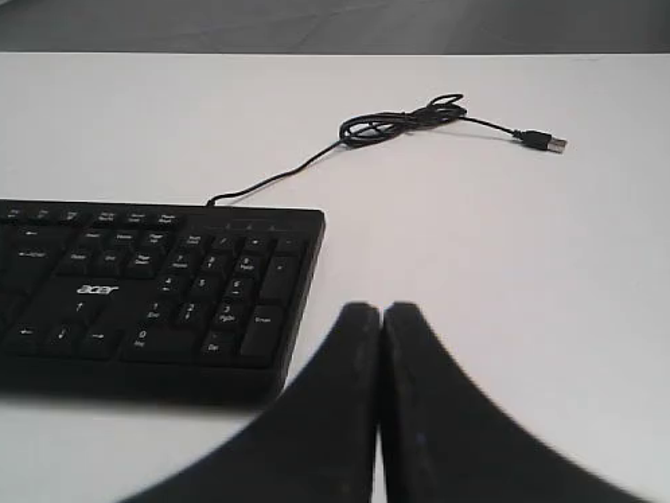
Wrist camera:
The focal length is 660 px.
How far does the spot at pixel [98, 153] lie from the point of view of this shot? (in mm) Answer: roughly 524 mm
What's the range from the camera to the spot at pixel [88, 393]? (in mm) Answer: roughly 326 mm
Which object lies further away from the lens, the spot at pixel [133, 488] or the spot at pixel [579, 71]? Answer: the spot at pixel [579, 71]
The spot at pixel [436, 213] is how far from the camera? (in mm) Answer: roughly 436 mm
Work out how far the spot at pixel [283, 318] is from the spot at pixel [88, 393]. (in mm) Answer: roughly 96 mm
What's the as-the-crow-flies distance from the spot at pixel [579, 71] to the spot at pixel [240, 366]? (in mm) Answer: roughly 446 mm
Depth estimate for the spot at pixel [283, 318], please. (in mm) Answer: roughly 341 mm
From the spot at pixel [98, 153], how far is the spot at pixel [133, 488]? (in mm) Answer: roughly 304 mm
